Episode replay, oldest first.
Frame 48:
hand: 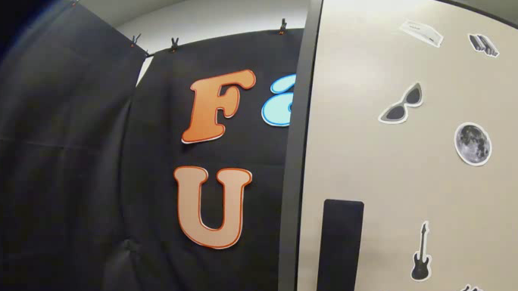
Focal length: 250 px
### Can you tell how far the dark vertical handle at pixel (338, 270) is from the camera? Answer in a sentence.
Seen from the camera, the dark vertical handle at pixel (338, 270) lies at a depth of 6.6in.

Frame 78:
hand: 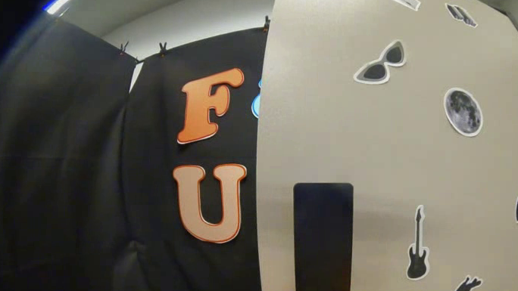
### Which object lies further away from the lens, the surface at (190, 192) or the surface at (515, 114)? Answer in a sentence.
Of the two, the surface at (190, 192) and the surface at (515, 114), the farther is the surface at (190, 192).

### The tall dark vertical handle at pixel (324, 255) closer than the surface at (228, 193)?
yep

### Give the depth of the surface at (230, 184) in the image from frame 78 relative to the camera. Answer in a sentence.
The camera's distance to the surface at (230, 184) in the image from frame 78 comes out to 31.6in.

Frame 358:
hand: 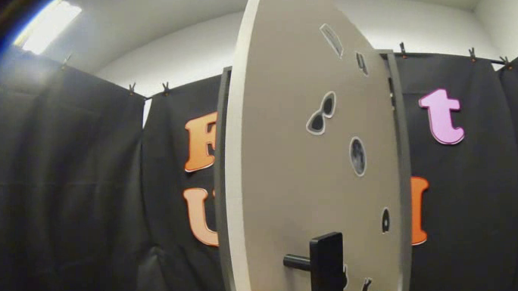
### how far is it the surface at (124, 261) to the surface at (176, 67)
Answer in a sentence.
As the crow flies, the surface at (124, 261) to the surface at (176, 67) is 53.1in.

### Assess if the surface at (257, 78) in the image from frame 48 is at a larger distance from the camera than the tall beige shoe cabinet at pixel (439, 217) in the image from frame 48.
yep

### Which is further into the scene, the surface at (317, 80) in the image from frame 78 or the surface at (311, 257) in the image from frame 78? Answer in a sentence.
Of the surface at (317, 80) in the image from frame 78 and the surface at (311, 257) in the image from frame 78, the more distant from the viewpoint is the surface at (317, 80) in the image from frame 78.

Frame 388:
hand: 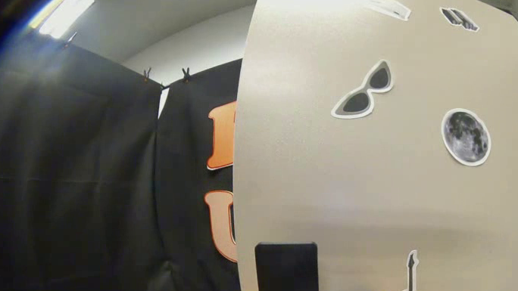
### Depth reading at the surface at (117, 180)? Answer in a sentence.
The surface at (117, 180) has a depth from the camera of 37.4in.

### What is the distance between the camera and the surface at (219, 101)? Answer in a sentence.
The camera sees the surface at (219, 101) at a depth of 41.9in.

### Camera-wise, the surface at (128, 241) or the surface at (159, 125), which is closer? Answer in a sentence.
For the surface at (128, 241) versus the surface at (159, 125), closer to the camera is the surface at (128, 241).

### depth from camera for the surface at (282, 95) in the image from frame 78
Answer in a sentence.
Seen from the camera, the surface at (282, 95) in the image from frame 78 lies at a depth of 7.0in.

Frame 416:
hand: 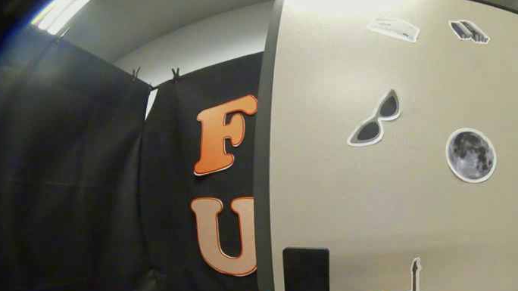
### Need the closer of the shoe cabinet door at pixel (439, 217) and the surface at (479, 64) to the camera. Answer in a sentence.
Measured from the camera, the closer of the shoe cabinet door at pixel (439, 217) and the surface at (479, 64) is the shoe cabinet door at pixel (439, 217).

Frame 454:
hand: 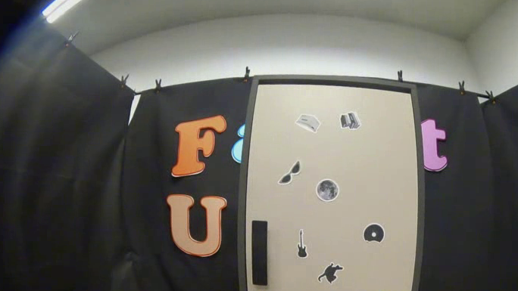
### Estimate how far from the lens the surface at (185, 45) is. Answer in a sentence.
The z-distance from the camera to the surface at (185, 45) is 67.6in.

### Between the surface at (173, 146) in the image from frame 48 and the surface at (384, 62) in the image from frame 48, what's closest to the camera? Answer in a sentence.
Measured from the camera, the closer of the surface at (173, 146) in the image from frame 48 and the surface at (384, 62) in the image from frame 48 is the surface at (384, 62) in the image from frame 48.

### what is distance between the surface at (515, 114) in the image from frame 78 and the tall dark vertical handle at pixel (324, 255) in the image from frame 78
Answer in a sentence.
The distance separating the surface at (515, 114) in the image from frame 78 and the tall dark vertical handle at pixel (324, 255) in the image from frame 78 is roughly 10.4in.

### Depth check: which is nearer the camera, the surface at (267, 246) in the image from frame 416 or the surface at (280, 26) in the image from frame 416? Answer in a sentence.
Between the surface at (280, 26) in the image from frame 416 and the surface at (267, 246) in the image from frame 416, the nearer to the camera turns out to be the surface at (267, 246) in the image from frame 416.

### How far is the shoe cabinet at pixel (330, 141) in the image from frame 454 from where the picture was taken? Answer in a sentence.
From the lens, the shoe cabinet at pixel (330, 141) in the image from frame 454 is about 19.0in away.

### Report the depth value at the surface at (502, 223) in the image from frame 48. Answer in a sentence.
The surface at (502, 223) in the image from frame 48 has a depth from the camera of 5.4in.

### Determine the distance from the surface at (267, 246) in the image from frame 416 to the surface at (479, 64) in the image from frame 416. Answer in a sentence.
The surface at (479, 64) in the image from frame 416 lies at a distance from the surface at (267, 246) in the image from frame 416 of about 10.6in.

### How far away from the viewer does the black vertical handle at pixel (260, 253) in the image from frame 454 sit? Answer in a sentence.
The camera's distance to the black vertical handle at pixel (260, 253) in the image from frame 454 comes out to 16.6in.

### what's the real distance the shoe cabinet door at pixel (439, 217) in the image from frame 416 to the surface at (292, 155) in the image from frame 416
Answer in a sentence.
The surface at (292, 155) in the image from frame 416 lies at a distance from the shoe cabinet door at pixel (439, 217) in the image from frame 416 of about 4.9in.

